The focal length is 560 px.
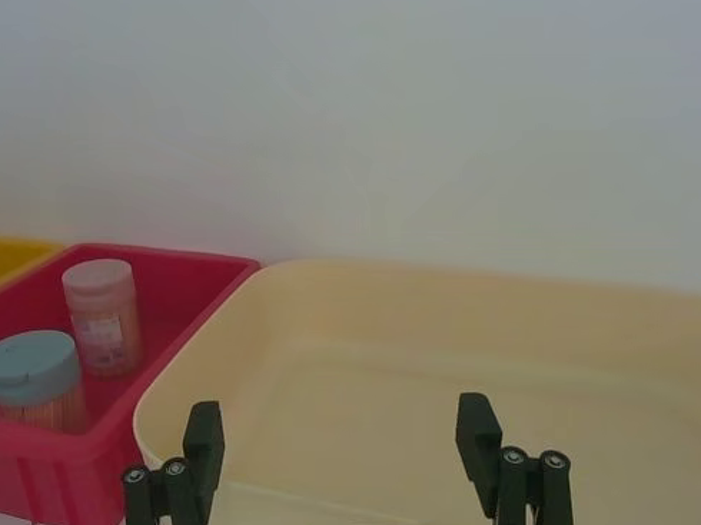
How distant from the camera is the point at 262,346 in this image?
435 millimetres

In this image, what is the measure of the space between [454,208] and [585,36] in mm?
138

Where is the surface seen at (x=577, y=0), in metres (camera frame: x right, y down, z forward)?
(0.138, -0.159, 0.356)

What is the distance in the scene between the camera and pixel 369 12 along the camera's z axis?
390 millimetres

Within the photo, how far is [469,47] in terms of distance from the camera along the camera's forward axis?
0.383 m

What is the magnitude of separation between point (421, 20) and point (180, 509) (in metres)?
0.348

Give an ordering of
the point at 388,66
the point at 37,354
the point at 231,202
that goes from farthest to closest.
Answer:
the point at 231,202
the point at 388,66
the point at 37,354

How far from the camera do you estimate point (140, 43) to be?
1.419 feet

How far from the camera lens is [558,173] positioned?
40.0 cm

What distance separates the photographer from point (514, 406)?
0.403m

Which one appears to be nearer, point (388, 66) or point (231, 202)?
point (388, 66)

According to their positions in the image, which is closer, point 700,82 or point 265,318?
point 700,82

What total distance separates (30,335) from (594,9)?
1.282 feet

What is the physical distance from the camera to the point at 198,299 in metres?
0.479

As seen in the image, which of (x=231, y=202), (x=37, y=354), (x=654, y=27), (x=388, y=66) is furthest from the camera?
(x=231, y=202)

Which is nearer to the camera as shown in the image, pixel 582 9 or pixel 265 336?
pixel 582 9

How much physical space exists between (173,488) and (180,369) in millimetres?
185

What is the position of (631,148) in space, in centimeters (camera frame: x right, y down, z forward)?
(18.4, -7.5, 38.3)

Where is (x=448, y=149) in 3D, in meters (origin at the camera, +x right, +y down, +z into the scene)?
(0.070, -0.081, 0.413)

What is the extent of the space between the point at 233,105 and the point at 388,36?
0.128m

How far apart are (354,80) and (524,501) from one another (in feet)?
1.096

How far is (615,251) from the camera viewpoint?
1.345ft

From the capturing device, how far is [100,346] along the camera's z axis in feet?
1.324
